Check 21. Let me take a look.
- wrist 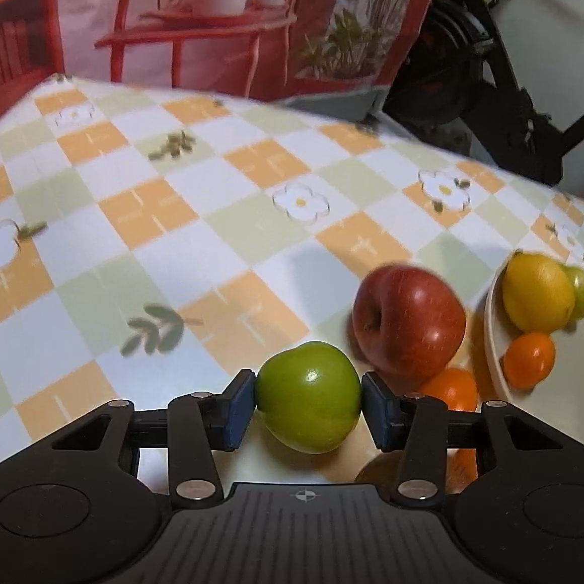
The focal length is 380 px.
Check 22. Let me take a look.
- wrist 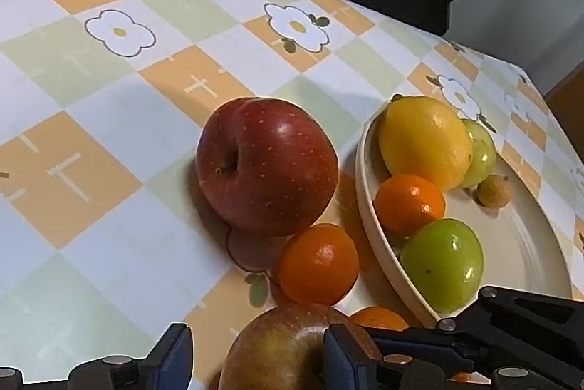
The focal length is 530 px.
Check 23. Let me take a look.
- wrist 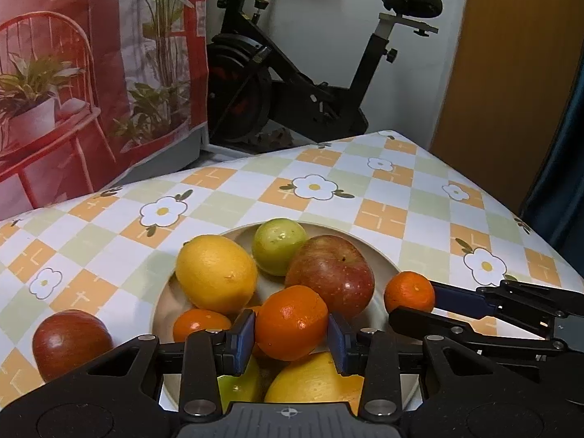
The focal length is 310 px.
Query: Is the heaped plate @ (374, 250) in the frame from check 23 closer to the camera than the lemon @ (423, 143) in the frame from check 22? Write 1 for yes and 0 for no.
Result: 1
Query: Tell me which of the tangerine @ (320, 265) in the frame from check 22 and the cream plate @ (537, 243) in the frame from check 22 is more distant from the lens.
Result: cream plate
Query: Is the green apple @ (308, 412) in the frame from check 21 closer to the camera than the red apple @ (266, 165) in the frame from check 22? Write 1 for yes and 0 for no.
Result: 1
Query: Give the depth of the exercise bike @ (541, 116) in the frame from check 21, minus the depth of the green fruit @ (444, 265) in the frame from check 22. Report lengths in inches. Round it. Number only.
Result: 21
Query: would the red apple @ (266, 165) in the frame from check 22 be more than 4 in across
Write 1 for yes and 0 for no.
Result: 0
